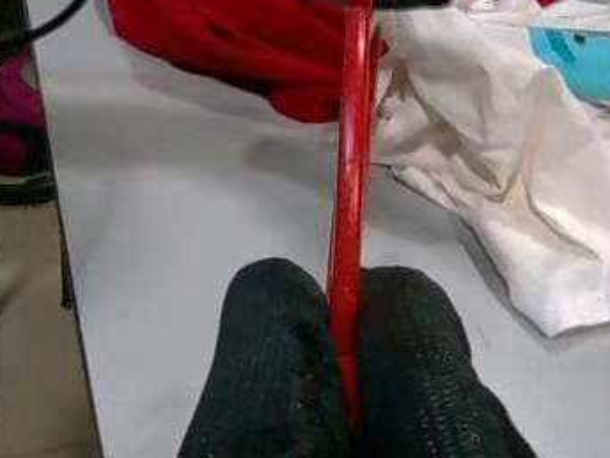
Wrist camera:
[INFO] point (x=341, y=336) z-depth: 8.0 cm
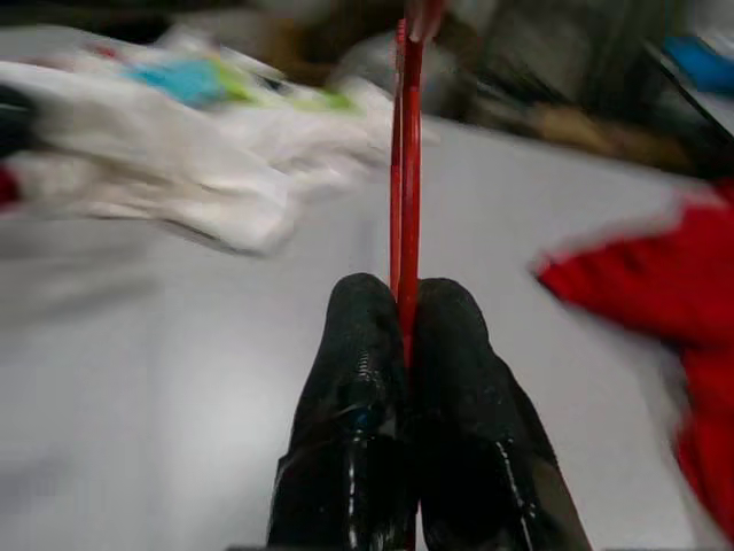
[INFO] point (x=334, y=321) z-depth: 7.6 cm
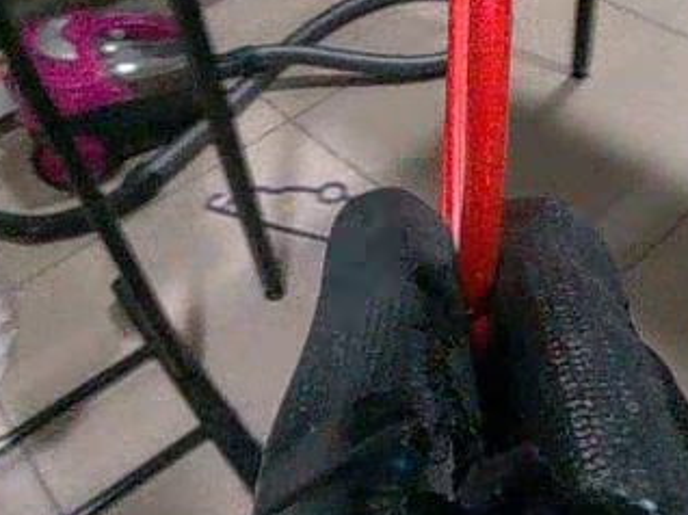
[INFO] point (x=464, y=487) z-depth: 6.2 cm
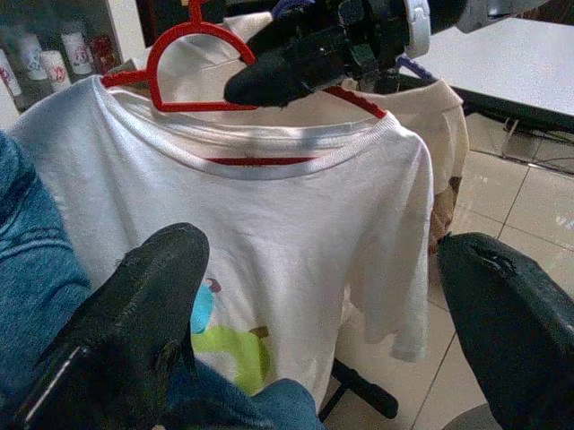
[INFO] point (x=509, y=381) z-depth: 7.2 cm
